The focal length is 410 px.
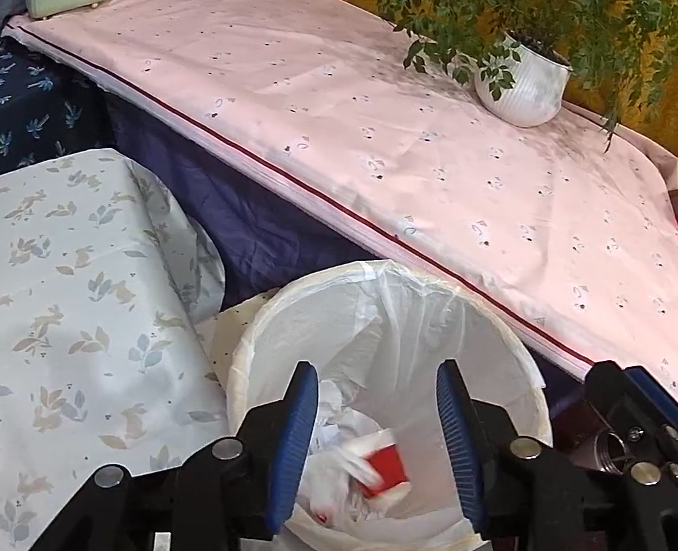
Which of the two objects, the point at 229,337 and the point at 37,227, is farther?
the point at 229,337

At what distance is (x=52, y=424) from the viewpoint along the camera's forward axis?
0.215 m

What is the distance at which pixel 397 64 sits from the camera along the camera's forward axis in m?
0.665

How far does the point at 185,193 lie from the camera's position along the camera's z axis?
0.738 meters

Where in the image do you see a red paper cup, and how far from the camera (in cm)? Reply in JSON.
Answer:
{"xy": [385, 467], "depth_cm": 44.6}

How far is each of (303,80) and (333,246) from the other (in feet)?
0.868

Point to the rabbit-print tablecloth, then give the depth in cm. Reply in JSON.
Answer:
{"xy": [40, 309], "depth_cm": 26.4}

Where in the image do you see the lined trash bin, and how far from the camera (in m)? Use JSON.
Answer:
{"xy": [393, 417], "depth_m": 0.473}

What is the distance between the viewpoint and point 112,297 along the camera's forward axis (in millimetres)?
290

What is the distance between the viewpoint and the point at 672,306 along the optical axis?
41.0 cm

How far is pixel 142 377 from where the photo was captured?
25.7cm

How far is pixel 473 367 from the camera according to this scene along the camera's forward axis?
0.375 m

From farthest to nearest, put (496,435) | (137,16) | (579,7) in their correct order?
(137,16) > (579,7) > (496,435)

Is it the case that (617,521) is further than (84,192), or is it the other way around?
(84,192)

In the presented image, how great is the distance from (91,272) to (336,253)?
419 mm

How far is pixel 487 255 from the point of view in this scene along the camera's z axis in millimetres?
371

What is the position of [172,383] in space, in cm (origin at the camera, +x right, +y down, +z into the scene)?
(-11.6, 7.4, 26.0)

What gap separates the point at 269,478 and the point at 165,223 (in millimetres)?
492

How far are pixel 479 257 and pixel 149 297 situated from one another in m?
0.290

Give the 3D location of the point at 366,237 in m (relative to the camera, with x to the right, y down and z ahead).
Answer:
(0.025, -0.036, 0.382)
